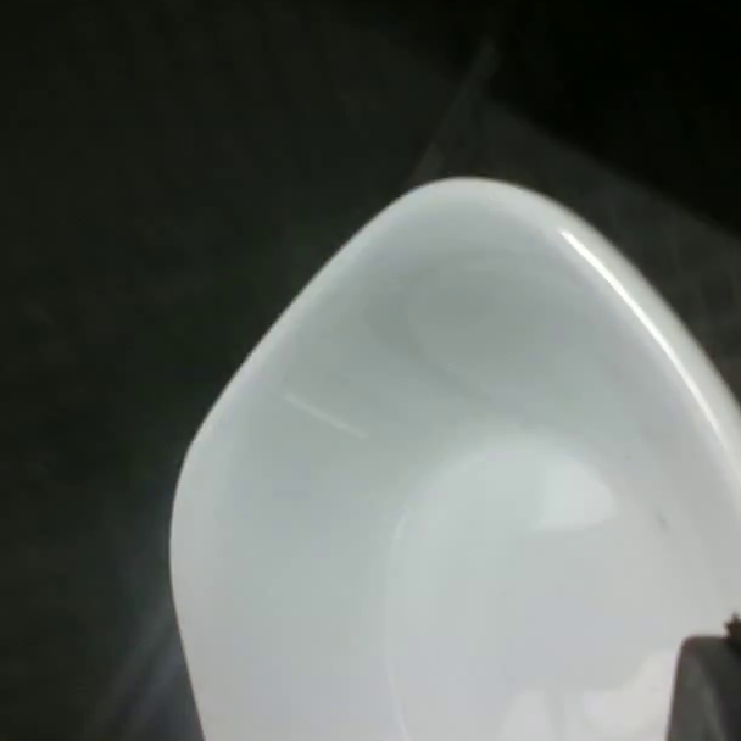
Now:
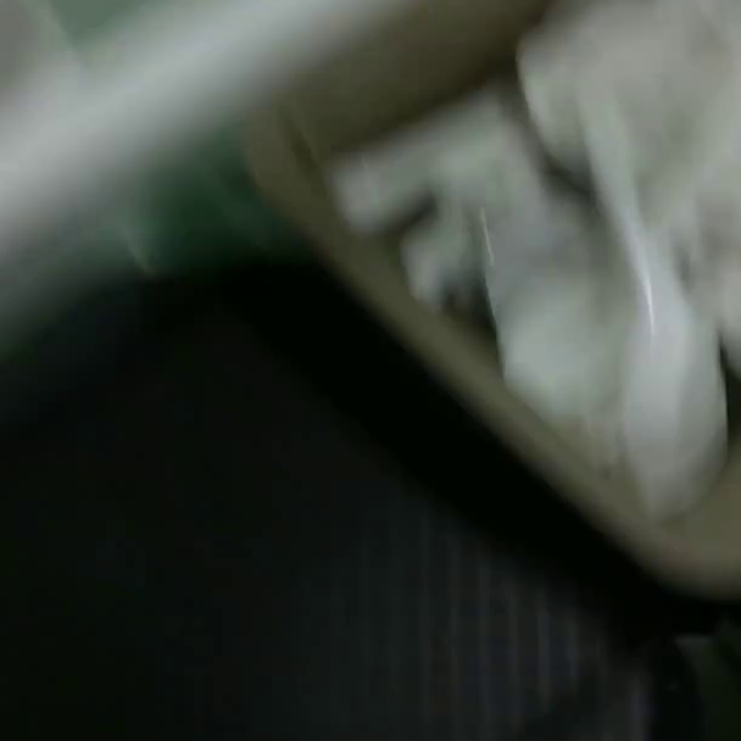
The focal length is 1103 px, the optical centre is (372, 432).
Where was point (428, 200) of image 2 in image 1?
out of view
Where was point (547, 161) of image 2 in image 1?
out of view
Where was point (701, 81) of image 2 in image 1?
out of view
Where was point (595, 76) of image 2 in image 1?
out of view
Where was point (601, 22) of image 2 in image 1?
out of view
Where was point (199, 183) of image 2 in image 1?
out of view
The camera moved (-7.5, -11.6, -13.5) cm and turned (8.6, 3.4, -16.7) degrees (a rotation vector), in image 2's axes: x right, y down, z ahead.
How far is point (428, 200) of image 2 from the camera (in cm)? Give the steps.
In image 1: out of view, so can't triangulate
Depth: about 38.8 cm
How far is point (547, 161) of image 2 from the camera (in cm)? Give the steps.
In image 1: out of view, so can't triangulate
Depth: about 39.2 cm
